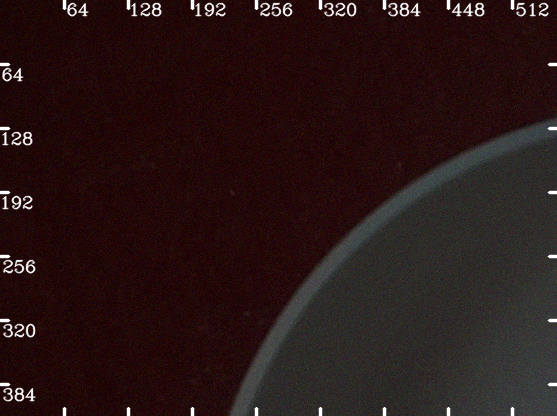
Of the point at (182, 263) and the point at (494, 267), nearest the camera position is the point at (494, 267).
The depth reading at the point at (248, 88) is 27.6 centimeters.
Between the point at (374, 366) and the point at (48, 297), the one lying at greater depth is the point at (48, 297).
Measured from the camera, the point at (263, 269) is 27.1 centimeters away.
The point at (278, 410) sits 20.3 centimeters from the camera.
